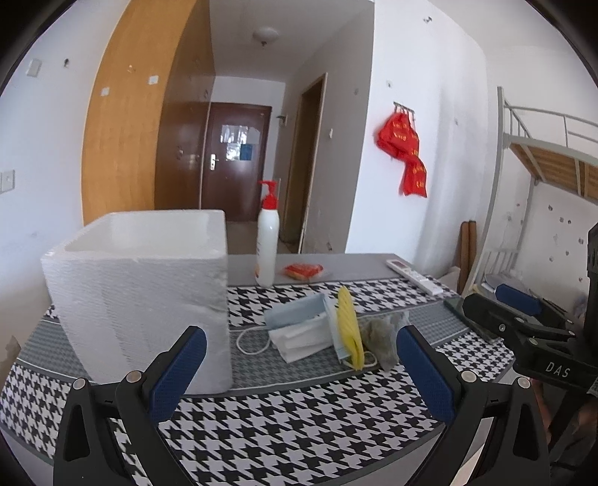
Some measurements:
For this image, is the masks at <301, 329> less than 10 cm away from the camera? No
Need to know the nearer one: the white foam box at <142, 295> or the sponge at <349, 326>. The white foam box
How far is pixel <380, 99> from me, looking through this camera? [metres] Roughly 1.199 m
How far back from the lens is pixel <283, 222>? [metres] Roughly 3.073 m
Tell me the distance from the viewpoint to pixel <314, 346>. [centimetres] Roughly 29.4 cm
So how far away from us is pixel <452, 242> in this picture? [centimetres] Roughly 193.3 cm
